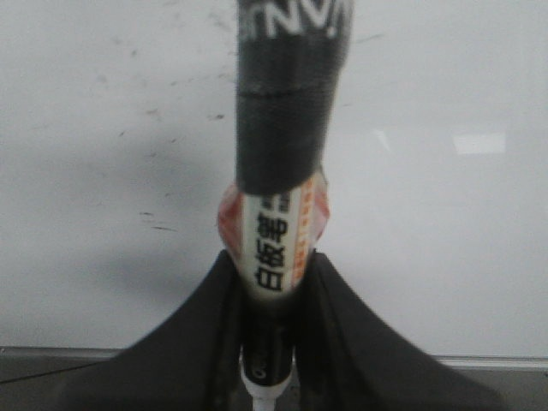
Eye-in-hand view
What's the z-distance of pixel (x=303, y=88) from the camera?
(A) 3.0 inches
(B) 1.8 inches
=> A
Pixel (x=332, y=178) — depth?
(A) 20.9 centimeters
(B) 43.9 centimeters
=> A
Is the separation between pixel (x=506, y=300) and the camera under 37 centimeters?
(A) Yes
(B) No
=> A
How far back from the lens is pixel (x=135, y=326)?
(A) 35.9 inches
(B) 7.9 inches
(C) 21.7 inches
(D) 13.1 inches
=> D
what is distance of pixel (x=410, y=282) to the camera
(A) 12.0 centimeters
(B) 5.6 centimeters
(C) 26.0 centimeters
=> C
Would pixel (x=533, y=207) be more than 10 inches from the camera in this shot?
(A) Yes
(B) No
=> B
